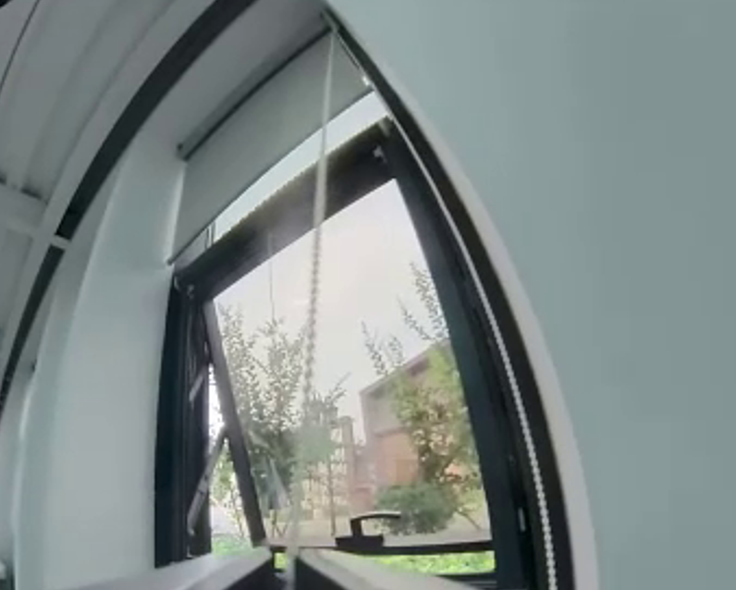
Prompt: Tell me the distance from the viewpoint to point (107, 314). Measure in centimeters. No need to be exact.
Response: 66 centimeters.

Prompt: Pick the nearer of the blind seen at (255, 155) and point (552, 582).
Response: Point (552, 582).

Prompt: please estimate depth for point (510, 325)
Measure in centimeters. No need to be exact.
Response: 36 centimeters.

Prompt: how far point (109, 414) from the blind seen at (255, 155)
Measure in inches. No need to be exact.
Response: 29 inches.

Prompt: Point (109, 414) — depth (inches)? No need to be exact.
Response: 22 inches.

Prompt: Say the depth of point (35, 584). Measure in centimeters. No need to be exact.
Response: 48 centimeters.

